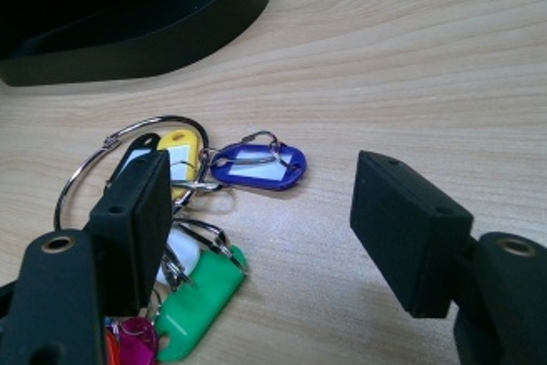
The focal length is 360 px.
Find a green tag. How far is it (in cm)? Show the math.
Pixel: (192, 305)
Edge pixels: (172, 293), (211, 322)
Size in pixels = sqrt((211 - 172)**2 + (322 - 293)**2) = 49 px
Actual size ~ 1.8 cm
Depth = focal length * actual size / size in pixels = 360 * 1.8 / 49 = 13.2 cm
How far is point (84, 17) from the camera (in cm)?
36.8
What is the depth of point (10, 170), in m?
0.242
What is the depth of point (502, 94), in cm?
14.7
